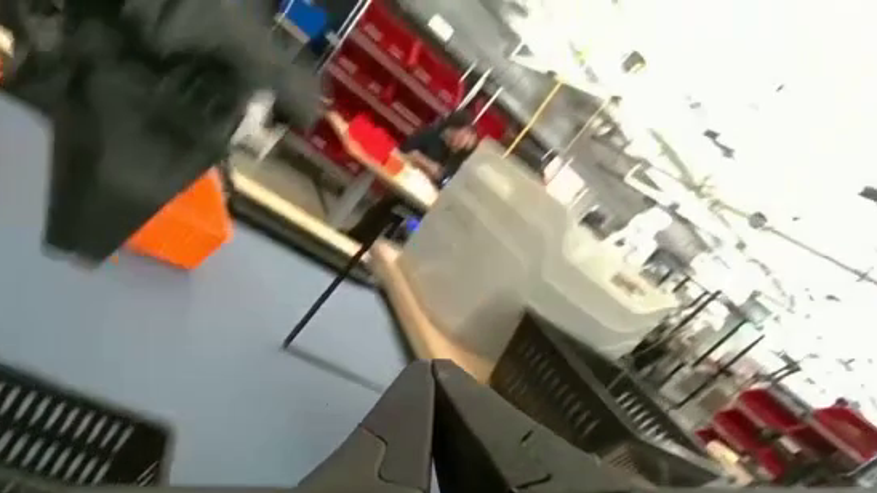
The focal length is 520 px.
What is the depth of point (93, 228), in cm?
21.5
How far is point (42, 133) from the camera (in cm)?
52.8
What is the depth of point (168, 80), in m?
0.20
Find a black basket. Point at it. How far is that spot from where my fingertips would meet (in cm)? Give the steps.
Where the fingertips would meet: pixel (426, 378), depth ≈ 10.9 cm
Black basket: pixel (607, 416), depth ≈ 28.8 cm
Ahead = object depth − fingertip depth = 28.8 − 10.9 = 17.9 cm
Right of the fingertips ≈ 11.9 cm
Down from the fingertips ≈ 5.2 cm
Total distance = √(ahead² + right² + down²) = √(17.9² + 11.9² + 5.2²) = 22.1 cm
